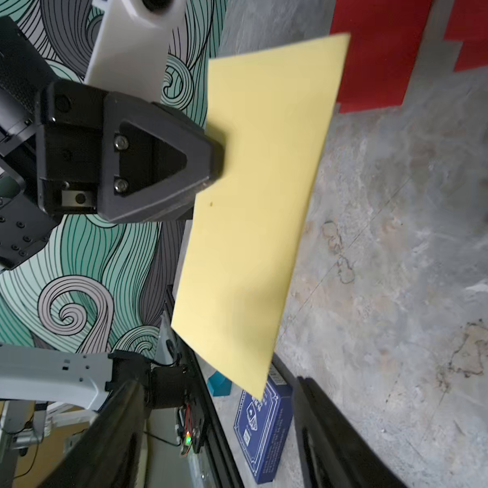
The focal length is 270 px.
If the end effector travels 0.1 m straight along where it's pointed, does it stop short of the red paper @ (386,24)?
yes

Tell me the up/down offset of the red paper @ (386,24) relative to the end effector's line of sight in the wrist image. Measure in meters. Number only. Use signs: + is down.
-0.128

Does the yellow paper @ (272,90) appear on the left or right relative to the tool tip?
right

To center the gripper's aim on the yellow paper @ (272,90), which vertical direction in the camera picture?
up

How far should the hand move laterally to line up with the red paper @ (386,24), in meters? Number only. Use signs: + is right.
0.117

